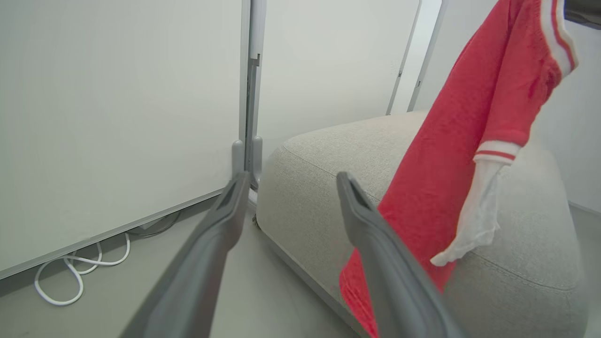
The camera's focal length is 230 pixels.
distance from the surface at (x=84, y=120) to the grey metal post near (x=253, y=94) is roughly 413 millimeters
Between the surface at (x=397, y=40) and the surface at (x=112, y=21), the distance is 1255 millimeters.
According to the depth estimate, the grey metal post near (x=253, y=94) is 708 millimeters from the camera.
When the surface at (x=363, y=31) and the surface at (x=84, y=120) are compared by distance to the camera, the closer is the surface at (x=84, y=120).
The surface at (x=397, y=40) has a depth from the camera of 1217 millimeters.
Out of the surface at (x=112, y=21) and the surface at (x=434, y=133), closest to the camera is the surface at (x=434, y=133).
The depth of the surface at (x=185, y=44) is 517 millimeters.
